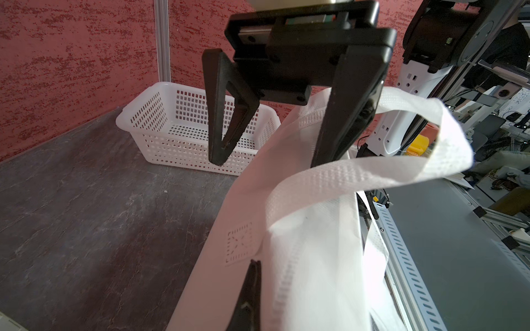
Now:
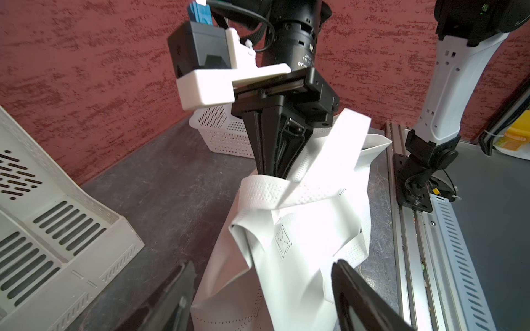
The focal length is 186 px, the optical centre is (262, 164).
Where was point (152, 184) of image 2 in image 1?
[45, 216]
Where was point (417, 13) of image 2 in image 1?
hidden
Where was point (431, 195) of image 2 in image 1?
[374, 203]
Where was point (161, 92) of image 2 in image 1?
[62, 75]
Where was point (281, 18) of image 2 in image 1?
moved
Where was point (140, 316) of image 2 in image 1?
on the gripper
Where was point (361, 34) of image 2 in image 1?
hidden
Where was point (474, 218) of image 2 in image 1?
[404, 220]
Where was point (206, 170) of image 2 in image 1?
[142, 188]
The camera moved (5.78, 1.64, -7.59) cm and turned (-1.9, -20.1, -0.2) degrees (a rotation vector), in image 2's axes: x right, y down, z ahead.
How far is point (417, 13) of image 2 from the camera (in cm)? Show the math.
In image 1: hidden, so can't triangulate
Depth ≈ 54.8 cm
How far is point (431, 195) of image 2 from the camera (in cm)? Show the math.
In image 1: (374, 203)
Lens distortion: small
Without the rotation = (374, 203) rotated by (1.9, 20.1, 0.2) degrees = (491, 210)
Shift in x = 491 − 431 = 60 px
Pixels from centre = 491 − 262 = 229 px
Depth = (focal length × move right − pixels from centre × move ahead) ÷ shift = (186 × 5.78 − 229 × (-7.59)) ÷ 60 = (1075.08 − (-1738.11)) ÷ 60 = 2813.19 ÷ 60 = 46.9 cm
